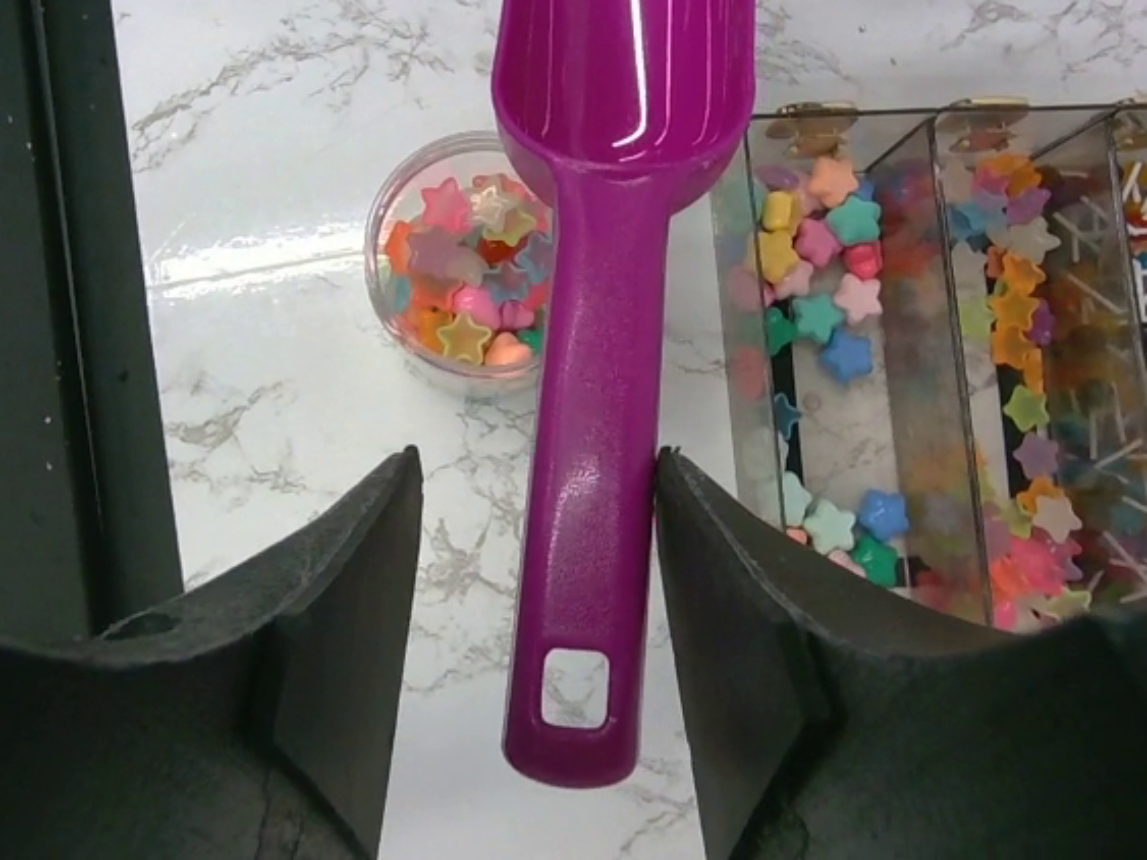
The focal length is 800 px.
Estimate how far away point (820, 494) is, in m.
0.367
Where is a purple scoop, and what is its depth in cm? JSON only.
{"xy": [626, 33], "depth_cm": 17.9}
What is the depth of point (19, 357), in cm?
34.3
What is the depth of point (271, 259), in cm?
35.9
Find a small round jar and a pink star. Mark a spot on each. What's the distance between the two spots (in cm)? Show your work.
Small round jar: pixel (459, 233), depth ≈ 31.2 cm
Pink star: pixel (858, 294), depth ≈ 36.3 cm
Difference across the image ≈ 17.7 cm
Depth difference = 36.3 - 31.2 = 5.1 cm
Straight-line distance = √(difference across the image² + depth difference²) = √(17.7² + 5.1²) = 18.4 cm
